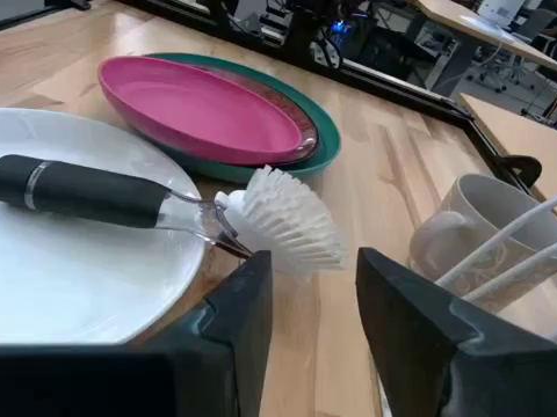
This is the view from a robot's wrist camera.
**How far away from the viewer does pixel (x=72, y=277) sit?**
23.1 cm

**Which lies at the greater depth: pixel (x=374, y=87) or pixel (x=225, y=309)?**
pixel (x=374, y=87)

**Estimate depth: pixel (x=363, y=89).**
72.5 cm

